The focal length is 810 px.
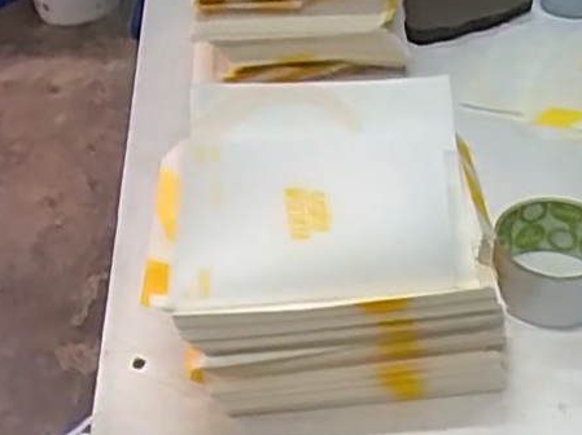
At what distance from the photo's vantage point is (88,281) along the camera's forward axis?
5.681 ft

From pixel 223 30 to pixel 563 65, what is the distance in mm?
343

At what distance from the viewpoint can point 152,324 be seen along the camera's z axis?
557mm

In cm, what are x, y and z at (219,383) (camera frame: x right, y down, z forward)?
(-4.3, 10.0, 48.2)

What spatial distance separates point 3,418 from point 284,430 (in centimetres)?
108.6

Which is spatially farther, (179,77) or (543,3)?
(543,3)

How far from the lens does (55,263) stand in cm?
176.0

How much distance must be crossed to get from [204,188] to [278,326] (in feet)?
0.335

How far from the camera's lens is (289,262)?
456 mm

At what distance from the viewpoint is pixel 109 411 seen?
1.670ft

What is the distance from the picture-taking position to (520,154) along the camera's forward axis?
72.3 cm

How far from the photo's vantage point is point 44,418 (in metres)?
1.396

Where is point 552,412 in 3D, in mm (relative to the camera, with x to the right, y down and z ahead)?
(160, 119, 482)

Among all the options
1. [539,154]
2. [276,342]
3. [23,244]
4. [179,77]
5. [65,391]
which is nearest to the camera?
[276,342]

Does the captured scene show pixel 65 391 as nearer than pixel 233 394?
No

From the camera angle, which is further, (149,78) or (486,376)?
(149,78)

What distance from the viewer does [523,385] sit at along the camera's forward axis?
1.632ft

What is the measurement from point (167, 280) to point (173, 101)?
38.3 centimetres

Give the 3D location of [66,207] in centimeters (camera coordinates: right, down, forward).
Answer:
(-51.8, -2.2, 188.5)

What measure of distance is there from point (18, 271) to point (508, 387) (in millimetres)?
1469

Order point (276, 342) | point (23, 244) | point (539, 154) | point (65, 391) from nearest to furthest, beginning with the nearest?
point (276, 342)
point (539, 154)
point (65, 391)
point (23, 244)

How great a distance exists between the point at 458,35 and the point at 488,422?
1.811ft

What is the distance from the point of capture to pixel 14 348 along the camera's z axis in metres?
1.596
